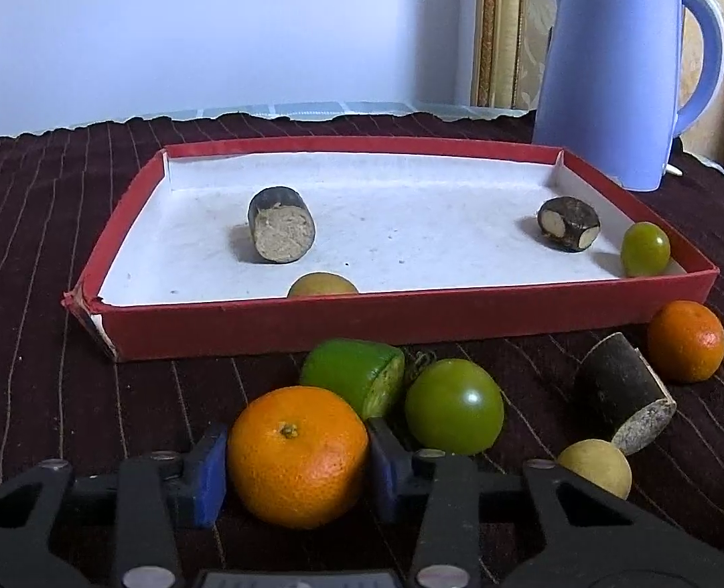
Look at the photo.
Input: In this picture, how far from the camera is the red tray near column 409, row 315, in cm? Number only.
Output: 19.9
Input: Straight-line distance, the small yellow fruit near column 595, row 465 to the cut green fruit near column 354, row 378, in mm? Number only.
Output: 83
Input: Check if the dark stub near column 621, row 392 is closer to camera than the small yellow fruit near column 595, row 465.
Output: Nope
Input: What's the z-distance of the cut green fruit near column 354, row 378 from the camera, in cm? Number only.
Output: 16.0
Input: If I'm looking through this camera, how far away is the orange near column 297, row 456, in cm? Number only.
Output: 12.1
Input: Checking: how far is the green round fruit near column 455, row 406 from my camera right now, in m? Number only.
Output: 0.155
